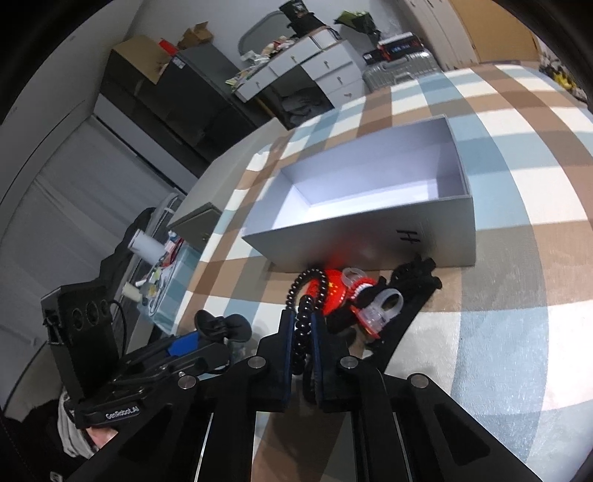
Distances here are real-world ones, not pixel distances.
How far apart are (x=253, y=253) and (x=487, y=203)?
277mm

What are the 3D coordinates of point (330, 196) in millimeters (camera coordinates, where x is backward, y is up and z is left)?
(-254, 70, -30)

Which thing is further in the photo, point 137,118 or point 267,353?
point 137,118

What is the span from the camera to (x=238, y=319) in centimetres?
17.0

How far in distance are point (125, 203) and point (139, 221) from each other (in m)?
1.002

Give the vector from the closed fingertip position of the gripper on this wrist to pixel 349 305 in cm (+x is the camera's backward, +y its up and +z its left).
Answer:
(-2.7, 0.3, -3.1)

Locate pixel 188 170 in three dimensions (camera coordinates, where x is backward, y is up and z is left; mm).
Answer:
(-2539, 1124, 1481)

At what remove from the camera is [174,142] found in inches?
83.27

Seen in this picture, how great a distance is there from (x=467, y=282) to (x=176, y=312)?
930 mm

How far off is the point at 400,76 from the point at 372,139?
1.269m

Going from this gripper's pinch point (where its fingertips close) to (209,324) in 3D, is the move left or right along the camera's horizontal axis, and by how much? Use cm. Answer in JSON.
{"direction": "left", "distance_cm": 7.0}

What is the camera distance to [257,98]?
160.1cm

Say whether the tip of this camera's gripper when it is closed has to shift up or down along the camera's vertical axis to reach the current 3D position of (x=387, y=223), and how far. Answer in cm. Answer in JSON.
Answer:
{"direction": "up", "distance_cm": 5.6}

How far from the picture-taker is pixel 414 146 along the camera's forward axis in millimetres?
162

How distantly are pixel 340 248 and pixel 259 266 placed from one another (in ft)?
0.464

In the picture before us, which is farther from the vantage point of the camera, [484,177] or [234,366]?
[484,177]

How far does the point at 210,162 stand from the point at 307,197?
8.289 ft

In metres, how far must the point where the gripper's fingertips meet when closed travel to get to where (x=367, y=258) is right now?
0.068

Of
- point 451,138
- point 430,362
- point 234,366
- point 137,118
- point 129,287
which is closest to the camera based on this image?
point 234,366

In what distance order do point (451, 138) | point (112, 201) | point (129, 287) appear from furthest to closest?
1. point (112, 201)
2. point (129, 287)
3. point (451, 138)

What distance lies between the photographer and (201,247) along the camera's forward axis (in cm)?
76.6

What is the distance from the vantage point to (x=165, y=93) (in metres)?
1.482

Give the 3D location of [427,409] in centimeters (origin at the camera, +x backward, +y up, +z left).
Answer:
(-5.1, -4.7, -3.8)

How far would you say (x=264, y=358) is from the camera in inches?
3.14

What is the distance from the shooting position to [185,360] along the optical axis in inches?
5.31

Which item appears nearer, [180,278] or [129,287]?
[180,278]

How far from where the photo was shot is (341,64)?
111.3cm
